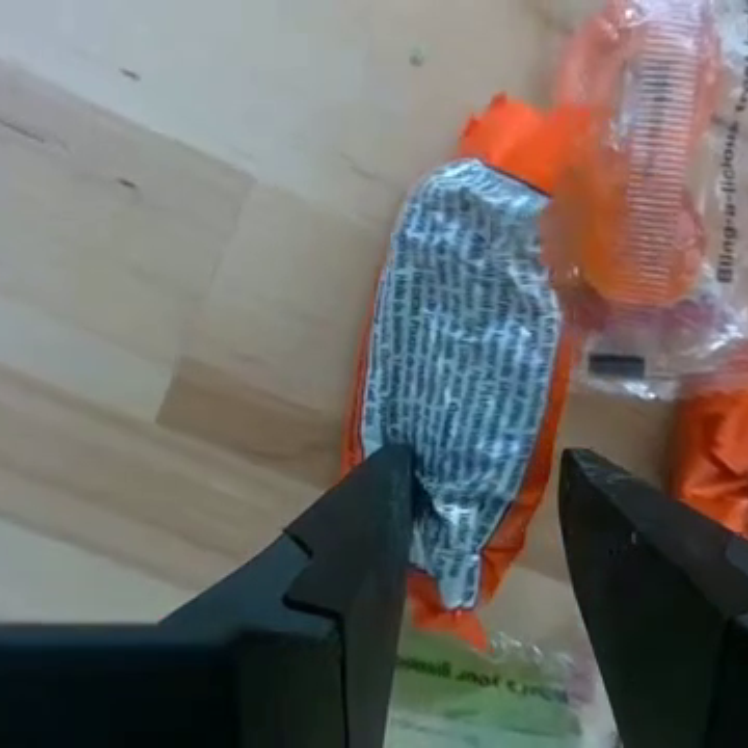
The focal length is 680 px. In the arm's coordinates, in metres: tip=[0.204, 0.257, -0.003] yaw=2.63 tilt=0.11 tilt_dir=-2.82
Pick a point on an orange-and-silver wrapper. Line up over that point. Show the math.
Orange-and-silver wrapper: at (458, 385)
Spot straight below the gripper: (502, 484)
Gap right in the image: about -0.008 m
Gap up in the image: about 0.021 m
Image right, in the arm's axes = (cos(yaw), sin(yaw)) = (cos(2.63), sin(2.63)) = (-0.872, 0.490)
Image up, in the arm's axes = (-sin(yaw), cos(yaw)) = (-0.490, -0.872)
Move = gap right * image right + gap up * image up = -0.008 * (-0.872, 0.490) + 0.021 * (-0.490, -0.872) = (-0.003, -0.022) m
New position = tip + move = (0.204, 0.257) + (-0.003, -0.022) = (0.201, 0.235) m
Distance to move = sqrt((-0.003)^2 + (-0.022)^2) = 0.022 m
Lined up before the move (within 0.02 m)? 0.022 >= 0.02, so no
